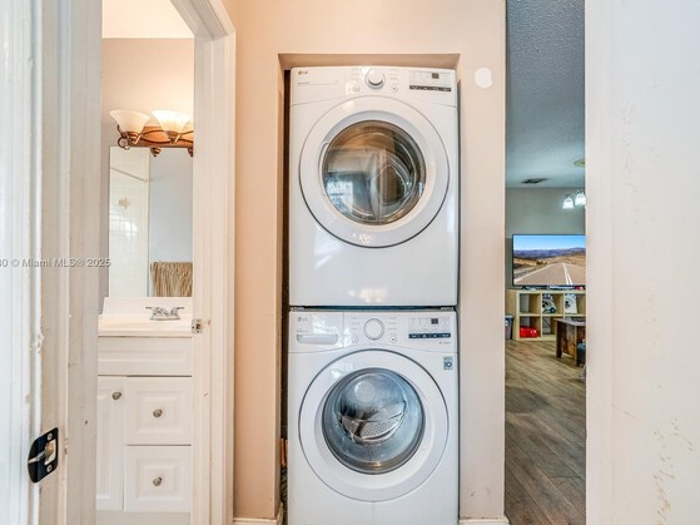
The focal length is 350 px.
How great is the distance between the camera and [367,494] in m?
1.34

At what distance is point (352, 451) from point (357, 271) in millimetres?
740

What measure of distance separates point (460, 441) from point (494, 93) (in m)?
1.41

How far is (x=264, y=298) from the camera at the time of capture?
56.0 inches

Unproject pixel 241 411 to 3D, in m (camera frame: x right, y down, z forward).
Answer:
(-0.44, 0.60, 1.42)

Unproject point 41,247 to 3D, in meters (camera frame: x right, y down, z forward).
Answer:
(-0.41, -0.02, 0.48)

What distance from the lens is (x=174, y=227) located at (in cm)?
200

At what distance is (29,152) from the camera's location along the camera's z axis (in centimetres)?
46

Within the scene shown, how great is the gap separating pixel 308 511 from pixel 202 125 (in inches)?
58.9

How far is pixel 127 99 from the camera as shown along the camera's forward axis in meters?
1.97

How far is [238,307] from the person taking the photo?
4.64 ft

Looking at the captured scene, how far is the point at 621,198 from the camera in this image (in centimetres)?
47

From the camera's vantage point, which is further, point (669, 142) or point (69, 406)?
point (69, 406)

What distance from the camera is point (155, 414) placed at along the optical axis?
1439 millimetres

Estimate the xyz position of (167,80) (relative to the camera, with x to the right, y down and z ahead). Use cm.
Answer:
(-101, -100, 196)

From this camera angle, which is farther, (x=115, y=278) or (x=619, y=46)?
(x=115, y=278)

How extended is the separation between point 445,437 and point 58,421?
4.05 ft

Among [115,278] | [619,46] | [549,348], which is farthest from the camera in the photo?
[549,348]

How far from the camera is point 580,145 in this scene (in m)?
3.58

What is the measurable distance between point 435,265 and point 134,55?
1.99 m

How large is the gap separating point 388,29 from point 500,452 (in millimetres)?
1769

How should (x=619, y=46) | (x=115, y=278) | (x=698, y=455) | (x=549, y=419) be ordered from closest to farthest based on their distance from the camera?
(x=698, y=455), (x=619, y=46), (x=115, y=278), (x=549, y=419)

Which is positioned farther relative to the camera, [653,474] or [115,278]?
[115,278]
